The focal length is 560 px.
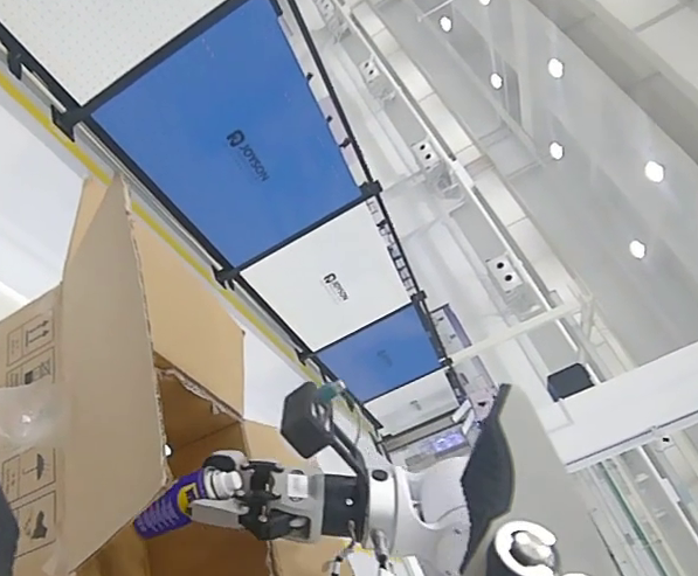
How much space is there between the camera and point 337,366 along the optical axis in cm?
478.0

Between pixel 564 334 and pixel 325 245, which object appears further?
pixel 564 334

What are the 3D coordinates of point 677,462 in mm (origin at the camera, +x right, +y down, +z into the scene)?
(3550, 1919, 6661)

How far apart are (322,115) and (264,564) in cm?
263.3

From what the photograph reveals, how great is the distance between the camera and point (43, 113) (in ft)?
7.303

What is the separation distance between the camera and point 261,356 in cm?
355.0

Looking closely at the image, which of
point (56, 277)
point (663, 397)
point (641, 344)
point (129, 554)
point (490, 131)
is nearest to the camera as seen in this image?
point (129, 554)

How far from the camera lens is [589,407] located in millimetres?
5559

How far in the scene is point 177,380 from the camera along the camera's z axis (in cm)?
54.4

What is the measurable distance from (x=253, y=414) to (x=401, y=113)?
5.182 m

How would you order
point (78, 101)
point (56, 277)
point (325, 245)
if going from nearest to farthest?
point (56, 277), point (78, 101), point (325, 245)

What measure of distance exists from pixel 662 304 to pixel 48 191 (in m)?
6.366

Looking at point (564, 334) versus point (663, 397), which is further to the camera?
point (564, 334)

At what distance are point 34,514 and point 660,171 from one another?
277.88 inches

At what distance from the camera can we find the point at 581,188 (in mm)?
7287

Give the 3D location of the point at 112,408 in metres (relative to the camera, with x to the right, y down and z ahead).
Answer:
(-0.131, 0.067, 0.292)

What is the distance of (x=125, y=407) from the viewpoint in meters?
0.282

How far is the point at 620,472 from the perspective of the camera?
6806 millimetres

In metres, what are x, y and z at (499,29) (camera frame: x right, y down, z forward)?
(1.675, -2.949, 7.293)

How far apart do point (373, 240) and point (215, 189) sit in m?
1.177

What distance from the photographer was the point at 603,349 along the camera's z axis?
663.4 centimetres

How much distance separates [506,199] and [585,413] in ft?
9.788

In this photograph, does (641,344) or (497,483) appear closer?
(497,483)
